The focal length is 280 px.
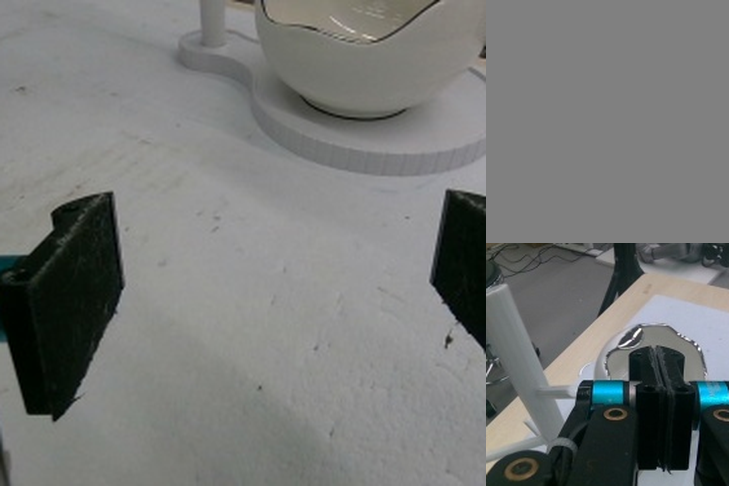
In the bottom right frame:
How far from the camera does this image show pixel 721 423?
0.070 m

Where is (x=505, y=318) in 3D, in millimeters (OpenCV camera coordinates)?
(-51, -23, 147)

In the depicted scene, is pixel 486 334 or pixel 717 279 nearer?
pixel 486 334

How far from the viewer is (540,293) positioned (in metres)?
1.845

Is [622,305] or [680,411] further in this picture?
[622,305]

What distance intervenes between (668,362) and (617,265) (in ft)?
4.508

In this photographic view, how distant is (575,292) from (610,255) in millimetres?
508

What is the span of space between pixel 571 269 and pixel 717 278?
1.014 metres

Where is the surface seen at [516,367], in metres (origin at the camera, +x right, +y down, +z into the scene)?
(-0.052, 0.002, 0.165)

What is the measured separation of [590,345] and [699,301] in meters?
0.256

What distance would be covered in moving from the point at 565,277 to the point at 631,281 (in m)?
0.709

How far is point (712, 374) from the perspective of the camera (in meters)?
0.418

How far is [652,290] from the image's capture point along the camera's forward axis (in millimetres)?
633

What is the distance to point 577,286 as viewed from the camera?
1873 mm

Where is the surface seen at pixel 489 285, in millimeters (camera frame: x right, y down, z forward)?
(-390, -264, 967)

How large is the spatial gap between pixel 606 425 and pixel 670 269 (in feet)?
6.386

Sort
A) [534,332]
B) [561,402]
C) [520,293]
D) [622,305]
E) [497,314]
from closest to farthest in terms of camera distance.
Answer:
[497,314] < [561,402] < [622,305] < [534,332] < [520,293]

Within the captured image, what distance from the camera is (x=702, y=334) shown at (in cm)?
48.3

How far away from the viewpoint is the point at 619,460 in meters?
0.059

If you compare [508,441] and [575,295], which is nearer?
[508,441]

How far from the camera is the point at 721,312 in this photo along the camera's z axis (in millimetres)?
523

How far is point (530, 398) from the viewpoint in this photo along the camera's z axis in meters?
0.177

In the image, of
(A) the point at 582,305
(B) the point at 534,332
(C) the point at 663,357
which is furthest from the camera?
(A) the point at 582,305
